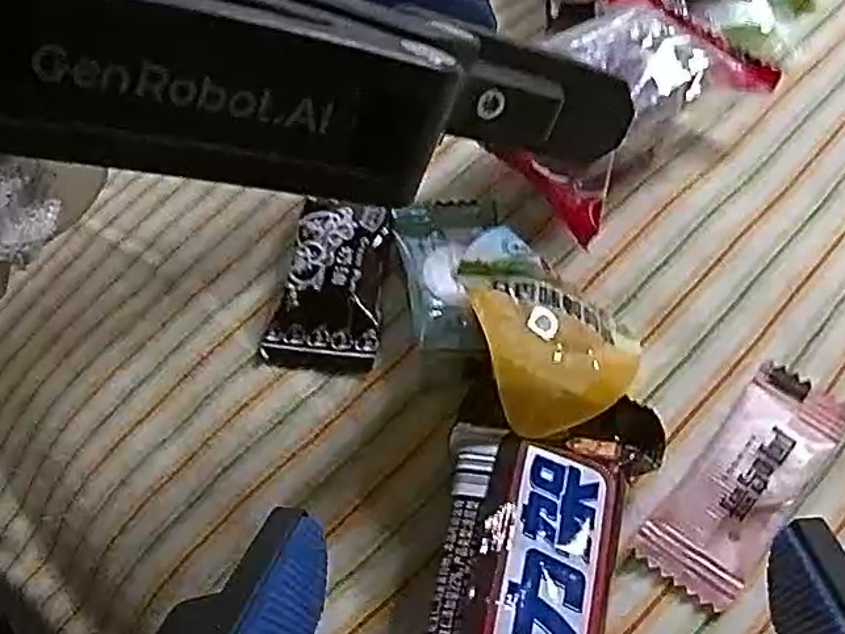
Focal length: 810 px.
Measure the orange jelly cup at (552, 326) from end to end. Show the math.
Real size ≈ 3.4 cm
Edges: (530, 261), (586, 423)
Size in pixels = √((586 - 530)² + (423 - 261)²) = 171 px
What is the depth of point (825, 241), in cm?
18.3
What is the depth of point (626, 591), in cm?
14.3
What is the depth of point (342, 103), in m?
0.083
